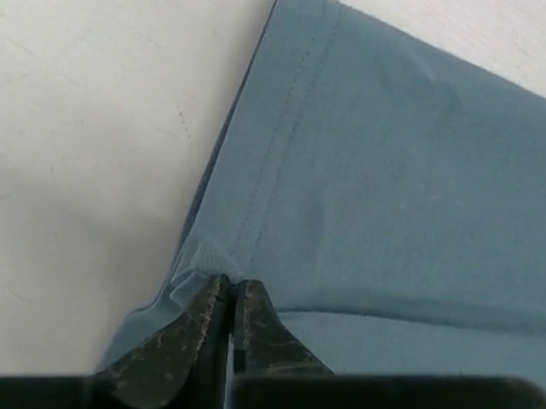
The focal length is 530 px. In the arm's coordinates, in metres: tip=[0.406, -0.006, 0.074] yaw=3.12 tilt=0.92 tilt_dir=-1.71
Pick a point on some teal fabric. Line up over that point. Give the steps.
Teal fabric: pixel (434, 220)
Going straight down, the gripper lands at: (234, 291)
Error right in the image ≈ 0.085 m
Error up in the image ≈ 0.023 m
Image right, in the arm's axes = (cos(yaw), sin(yaw)) = (cos(3.12), sin(3.12)) = (-1.000, 0.022)
Image up, in the arm's axes = (-sin(yaw), cos(yaw)) = (-0.022, -1.000)
Move = error right × image right + error up × image up = 0.085 × (-1.000, 0.022) + 0.023 × (-0.022, -1.000) = (-0.086, -0.021) m
Goal = tip + move = (0.406, -0.006) + (-0.086, -0.021) = (0.320, -0.027) m
Length of the move = √((-0.086)² + (-0.021)²) = 0.089 m
Lined up before the move (within 0.02 m)? 0.089 ≥ 0.02, so no
